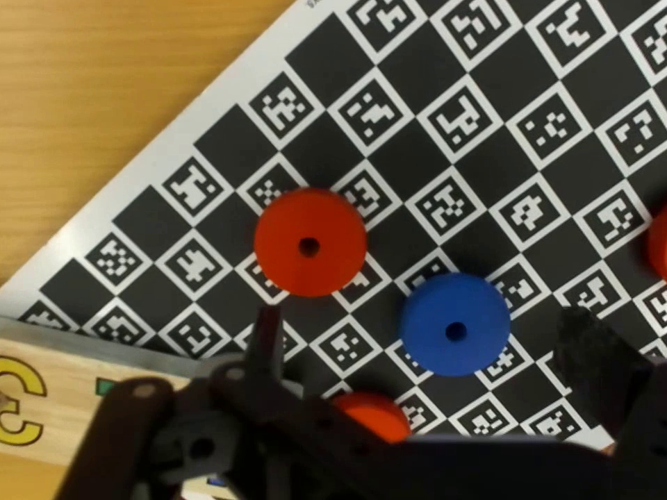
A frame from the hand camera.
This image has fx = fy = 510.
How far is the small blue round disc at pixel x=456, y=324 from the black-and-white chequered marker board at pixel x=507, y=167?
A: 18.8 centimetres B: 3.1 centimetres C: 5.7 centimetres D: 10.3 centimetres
C
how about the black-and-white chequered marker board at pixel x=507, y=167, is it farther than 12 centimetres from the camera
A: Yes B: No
A
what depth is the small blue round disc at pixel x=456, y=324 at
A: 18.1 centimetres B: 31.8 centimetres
A
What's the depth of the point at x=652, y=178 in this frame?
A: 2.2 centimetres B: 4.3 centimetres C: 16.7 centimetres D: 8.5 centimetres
C
